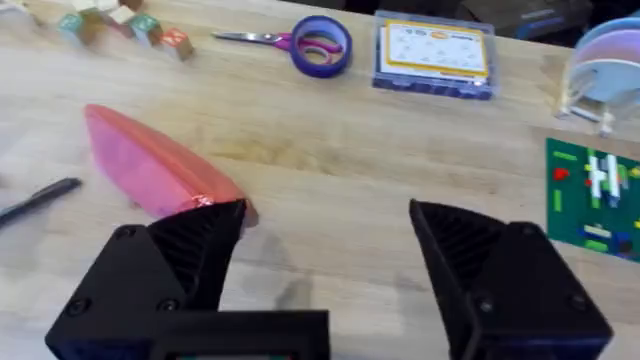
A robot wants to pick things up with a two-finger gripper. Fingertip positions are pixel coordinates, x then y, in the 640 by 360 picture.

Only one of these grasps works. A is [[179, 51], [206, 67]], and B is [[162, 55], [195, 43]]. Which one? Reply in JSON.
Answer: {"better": "B", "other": "finger_hits_object"}

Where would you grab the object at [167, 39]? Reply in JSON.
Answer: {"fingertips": [[161, 62], [195, 36]]}

